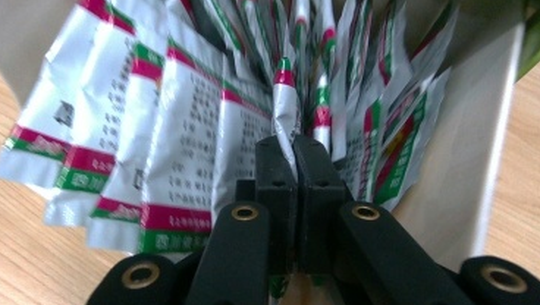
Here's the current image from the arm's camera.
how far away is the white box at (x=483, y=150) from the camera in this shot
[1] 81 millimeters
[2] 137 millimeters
1
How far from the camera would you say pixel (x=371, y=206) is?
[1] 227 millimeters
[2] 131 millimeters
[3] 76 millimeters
3
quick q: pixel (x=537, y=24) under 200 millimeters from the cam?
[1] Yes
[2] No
1
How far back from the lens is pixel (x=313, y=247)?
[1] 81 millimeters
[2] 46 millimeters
1
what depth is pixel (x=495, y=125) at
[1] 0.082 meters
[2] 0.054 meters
1
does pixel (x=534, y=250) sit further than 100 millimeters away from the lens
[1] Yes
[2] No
1
